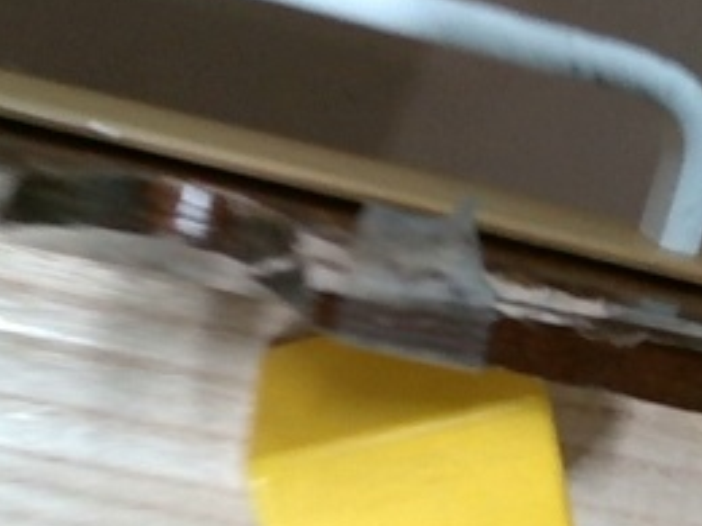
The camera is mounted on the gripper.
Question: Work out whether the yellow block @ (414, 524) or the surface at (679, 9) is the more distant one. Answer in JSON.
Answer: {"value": "surface at (679, 9)"}

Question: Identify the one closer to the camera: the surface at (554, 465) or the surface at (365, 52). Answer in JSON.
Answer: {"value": "surface at (554, 465)"}

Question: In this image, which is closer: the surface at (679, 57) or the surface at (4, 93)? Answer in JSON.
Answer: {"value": "surface at (4, 93)"}

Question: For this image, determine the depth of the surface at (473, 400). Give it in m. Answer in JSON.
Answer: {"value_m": 0.182}

